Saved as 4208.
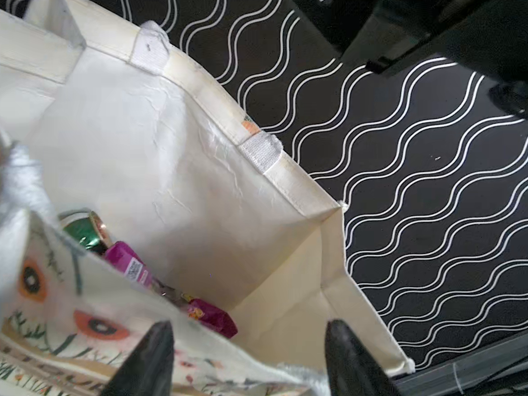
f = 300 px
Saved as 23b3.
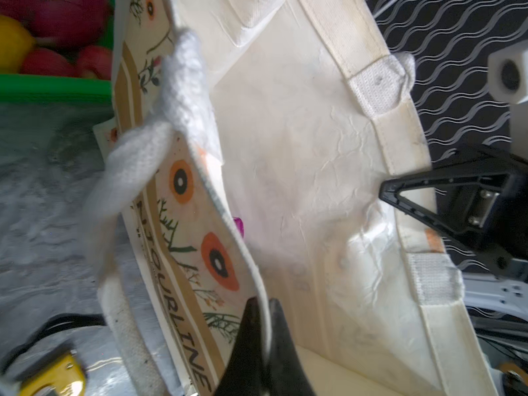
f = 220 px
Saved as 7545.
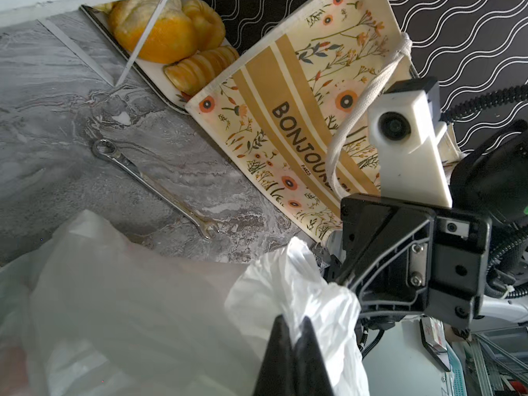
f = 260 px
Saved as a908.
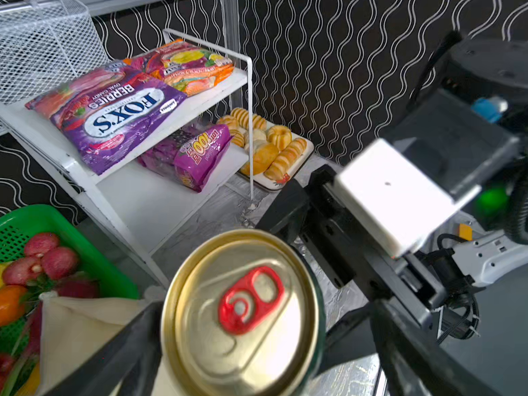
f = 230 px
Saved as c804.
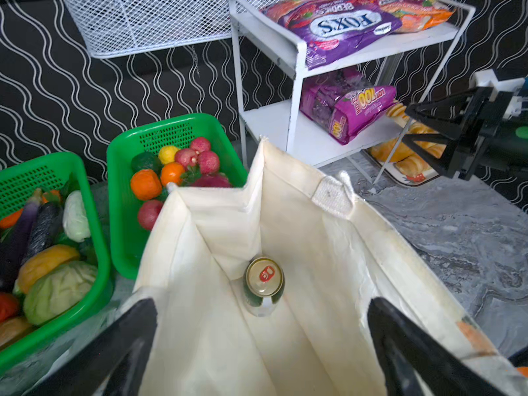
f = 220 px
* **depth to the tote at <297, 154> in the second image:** 8.9 in
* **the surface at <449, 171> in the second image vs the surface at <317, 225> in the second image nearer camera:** the surface at <449, 171> in the second image
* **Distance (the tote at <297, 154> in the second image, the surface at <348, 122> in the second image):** 2.3 in
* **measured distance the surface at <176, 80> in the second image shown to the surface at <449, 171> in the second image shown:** 7.6 in
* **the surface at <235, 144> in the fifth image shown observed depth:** 26.7 in
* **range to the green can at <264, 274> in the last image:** 13.1 in
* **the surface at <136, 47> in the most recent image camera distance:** 12.8 in
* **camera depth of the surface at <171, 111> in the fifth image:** 22.1 in
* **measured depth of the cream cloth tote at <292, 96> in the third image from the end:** 13.7 in
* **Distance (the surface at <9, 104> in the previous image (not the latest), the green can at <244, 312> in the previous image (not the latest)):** 16.9 in
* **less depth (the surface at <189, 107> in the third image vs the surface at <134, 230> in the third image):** the surface at <134, 230> in the third image
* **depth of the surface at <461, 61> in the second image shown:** 20.6 in
